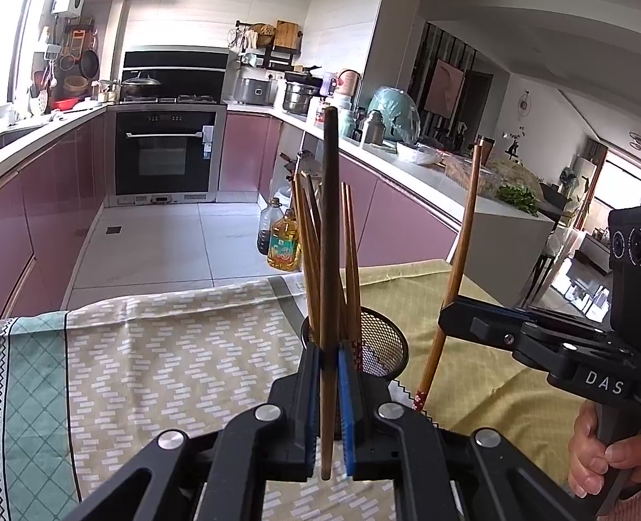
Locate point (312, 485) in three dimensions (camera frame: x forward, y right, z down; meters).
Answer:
(0.214, -0.008, 0.187)

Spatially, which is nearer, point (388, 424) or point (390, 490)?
point (388, 424)

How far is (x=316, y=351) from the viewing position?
113 mm

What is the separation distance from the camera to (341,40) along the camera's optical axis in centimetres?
178.9

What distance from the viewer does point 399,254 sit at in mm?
1019

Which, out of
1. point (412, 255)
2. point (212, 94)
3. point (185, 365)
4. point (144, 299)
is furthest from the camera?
point (212, 94)

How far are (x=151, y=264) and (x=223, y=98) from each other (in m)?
1.60

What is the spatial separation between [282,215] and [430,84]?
268.6 centimetres

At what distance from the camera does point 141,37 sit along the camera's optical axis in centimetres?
181.7

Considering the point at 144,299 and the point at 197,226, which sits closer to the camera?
the point at 144,299

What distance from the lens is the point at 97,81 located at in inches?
68.00

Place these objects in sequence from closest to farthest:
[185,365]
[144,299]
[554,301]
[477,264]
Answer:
[185,365] → [144,299] → [477,264] → [554,301]

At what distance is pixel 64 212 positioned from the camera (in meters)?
1.12

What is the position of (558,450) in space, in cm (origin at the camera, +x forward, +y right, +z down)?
(25.3, 29.7, 23.4)

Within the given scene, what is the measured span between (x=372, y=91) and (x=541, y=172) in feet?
14.99

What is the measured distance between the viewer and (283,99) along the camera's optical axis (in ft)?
6.89

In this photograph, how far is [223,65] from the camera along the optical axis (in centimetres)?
218.8

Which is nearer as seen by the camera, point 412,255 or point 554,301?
point 412,255

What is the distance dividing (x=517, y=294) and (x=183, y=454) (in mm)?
1376

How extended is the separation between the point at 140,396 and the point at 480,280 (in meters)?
0.96

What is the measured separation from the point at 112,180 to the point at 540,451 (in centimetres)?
259.1

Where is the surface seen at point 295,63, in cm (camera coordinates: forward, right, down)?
(247.9, -23.1, -180.2)

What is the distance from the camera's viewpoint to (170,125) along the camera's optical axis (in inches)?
76.16
